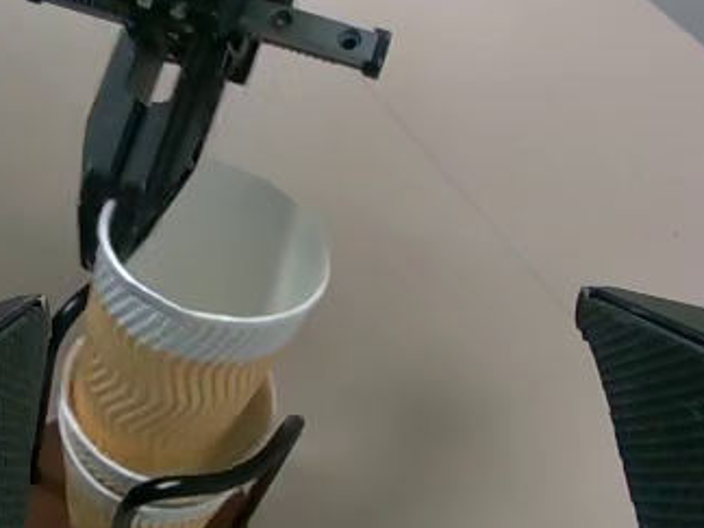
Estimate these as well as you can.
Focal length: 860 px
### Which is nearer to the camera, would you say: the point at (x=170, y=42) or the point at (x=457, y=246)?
Between the point at (x=170, y=42) and the point at (x=457, y=246), the one more in the foreground is the point at (x=170, y=42).

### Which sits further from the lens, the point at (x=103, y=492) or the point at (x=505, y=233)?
Of the point at (x=505, y=233) and the point at (x=103, y=492), the one farther from the camera is the point at (x=505, y=233).

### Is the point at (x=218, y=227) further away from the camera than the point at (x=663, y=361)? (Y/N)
Y

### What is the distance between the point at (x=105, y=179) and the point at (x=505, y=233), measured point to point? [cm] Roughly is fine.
In the real scene, the point at (x=105, y=179) and the point at (x=505, y=233) are separated by 38cm, point to point.

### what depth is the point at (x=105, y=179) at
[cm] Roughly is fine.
The range from the camera to the point at (x=105, y=179) is 24cm.

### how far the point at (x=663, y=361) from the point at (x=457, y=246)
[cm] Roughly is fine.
Measured point to point, the point at (x=663, y=361) and the point at (x=457, y=246) are 46cm apart.

